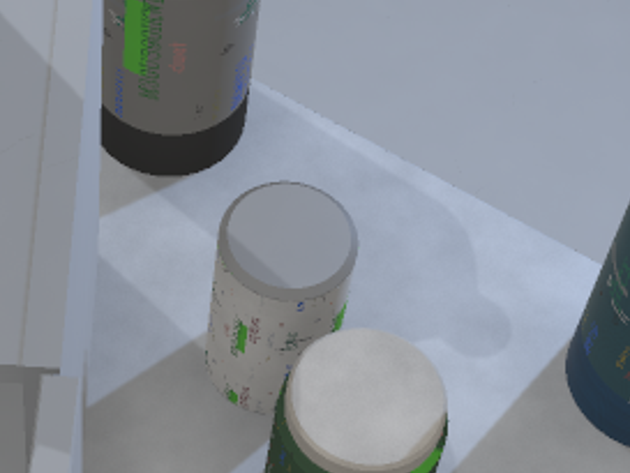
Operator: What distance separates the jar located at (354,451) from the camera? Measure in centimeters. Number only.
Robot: 87.4
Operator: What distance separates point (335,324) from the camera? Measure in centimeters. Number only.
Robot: 95.8
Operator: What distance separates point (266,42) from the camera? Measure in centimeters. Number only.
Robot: 202.5
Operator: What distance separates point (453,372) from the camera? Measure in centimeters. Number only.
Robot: 103.7
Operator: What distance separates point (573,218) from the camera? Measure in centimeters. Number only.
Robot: 194.6
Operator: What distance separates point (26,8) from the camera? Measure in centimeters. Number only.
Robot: 74.8
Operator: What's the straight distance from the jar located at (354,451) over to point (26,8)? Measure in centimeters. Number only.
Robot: 25.5
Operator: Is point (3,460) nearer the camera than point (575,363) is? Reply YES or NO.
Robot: YES.
